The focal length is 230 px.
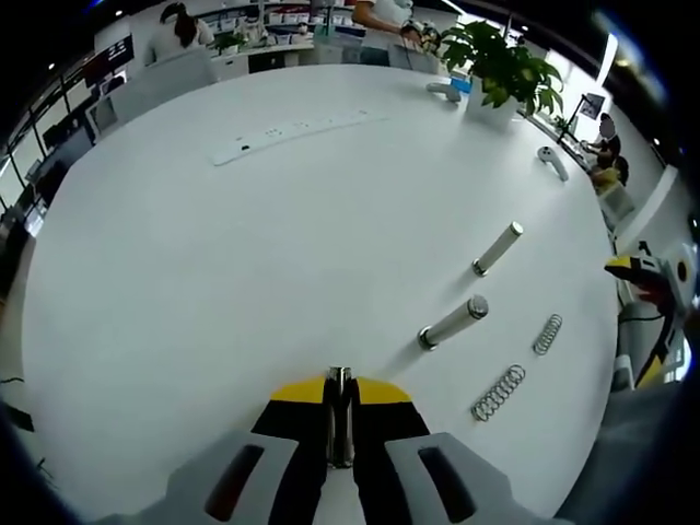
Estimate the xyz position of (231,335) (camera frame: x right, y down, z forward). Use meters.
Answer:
(-0.073, 0.041, 0.131)

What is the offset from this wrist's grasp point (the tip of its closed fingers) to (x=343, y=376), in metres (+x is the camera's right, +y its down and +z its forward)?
(-0.004, 0.000, 0.002)

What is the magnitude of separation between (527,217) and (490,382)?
247mm

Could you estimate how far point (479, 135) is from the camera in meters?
0.387

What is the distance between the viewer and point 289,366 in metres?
0.127

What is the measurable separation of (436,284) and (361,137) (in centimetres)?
22.9

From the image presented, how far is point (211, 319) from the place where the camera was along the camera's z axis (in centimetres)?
13.4

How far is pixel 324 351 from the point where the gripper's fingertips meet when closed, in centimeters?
2.6

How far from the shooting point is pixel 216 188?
19.9 cm

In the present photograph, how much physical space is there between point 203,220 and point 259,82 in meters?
0.563

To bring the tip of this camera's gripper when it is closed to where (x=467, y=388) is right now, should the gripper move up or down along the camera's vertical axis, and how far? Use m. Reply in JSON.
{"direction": "down", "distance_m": 0.022}

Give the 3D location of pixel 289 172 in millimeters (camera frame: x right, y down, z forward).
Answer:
(-57, -103, 219)

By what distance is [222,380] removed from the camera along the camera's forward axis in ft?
0.380

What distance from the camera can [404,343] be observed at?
0.142 metres

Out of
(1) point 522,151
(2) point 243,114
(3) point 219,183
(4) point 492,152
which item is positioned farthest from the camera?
(1) point 522,151

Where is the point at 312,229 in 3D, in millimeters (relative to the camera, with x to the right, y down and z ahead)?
(-26, -34, 182)

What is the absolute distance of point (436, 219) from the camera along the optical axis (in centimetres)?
20.6

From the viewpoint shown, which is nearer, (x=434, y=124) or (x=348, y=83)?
(x=434, y=124)

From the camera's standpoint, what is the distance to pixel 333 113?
0.320 metres

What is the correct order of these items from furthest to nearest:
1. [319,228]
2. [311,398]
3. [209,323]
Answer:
[319,228] > [209,323] > [311,398]

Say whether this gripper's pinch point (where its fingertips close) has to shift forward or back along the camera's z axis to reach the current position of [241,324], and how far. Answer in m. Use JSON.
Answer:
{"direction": "forward", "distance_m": 0.021}

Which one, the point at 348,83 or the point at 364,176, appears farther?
the point at 348,83

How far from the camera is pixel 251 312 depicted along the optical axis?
14.1 cm

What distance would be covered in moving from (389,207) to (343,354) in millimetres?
138

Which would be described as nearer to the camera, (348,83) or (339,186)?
(339,186)

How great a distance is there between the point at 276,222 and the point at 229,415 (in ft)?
0.486

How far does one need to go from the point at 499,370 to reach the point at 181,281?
252 mm
